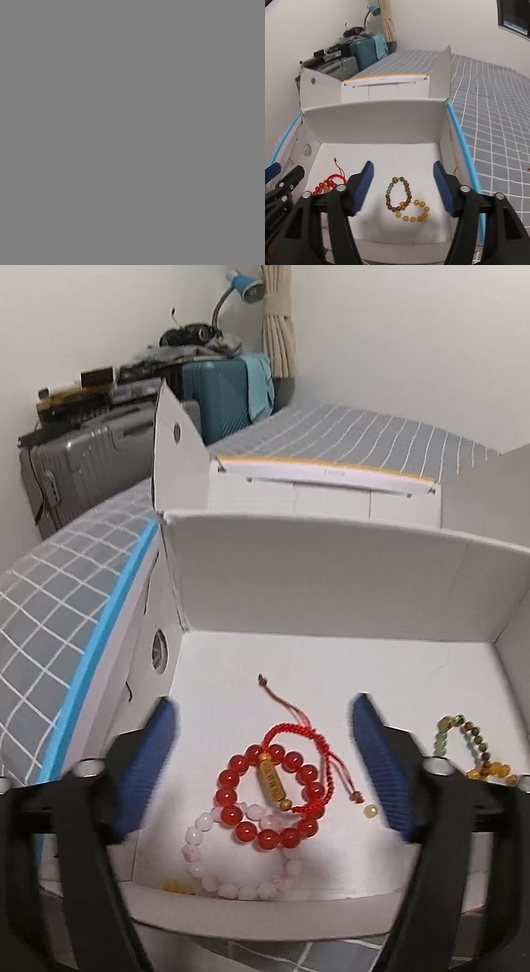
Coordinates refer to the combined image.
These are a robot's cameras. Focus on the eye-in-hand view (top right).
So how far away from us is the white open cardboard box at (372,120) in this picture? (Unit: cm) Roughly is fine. 25 centimetres
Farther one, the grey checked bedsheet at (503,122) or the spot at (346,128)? the grey checked bedsheet at (503,122)
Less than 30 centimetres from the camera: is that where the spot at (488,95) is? no
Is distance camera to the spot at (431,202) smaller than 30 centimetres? yes
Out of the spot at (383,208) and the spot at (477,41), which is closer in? the spot at (383,208)
